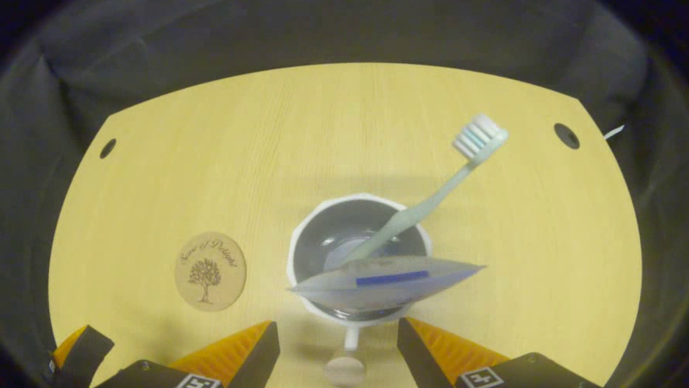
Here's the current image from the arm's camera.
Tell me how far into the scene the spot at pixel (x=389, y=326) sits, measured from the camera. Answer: 18.1 cm
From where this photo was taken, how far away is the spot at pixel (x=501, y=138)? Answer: 7.5 cm
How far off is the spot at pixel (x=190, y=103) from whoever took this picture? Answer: 35.6 cm
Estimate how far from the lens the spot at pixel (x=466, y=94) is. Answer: 31.1 cm
